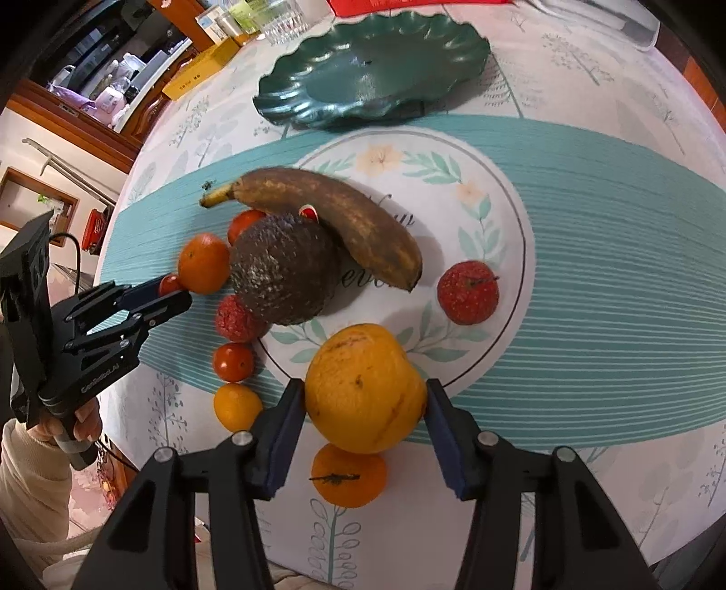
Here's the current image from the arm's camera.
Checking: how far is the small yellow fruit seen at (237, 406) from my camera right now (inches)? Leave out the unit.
5.9
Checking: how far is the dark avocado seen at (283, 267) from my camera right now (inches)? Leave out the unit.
4.9
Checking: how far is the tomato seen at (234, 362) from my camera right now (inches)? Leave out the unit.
6.4
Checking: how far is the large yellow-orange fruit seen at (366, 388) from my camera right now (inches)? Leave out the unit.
4.0
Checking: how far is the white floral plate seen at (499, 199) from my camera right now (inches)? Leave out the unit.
5.8
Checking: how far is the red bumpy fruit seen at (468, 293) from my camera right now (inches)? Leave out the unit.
4.8
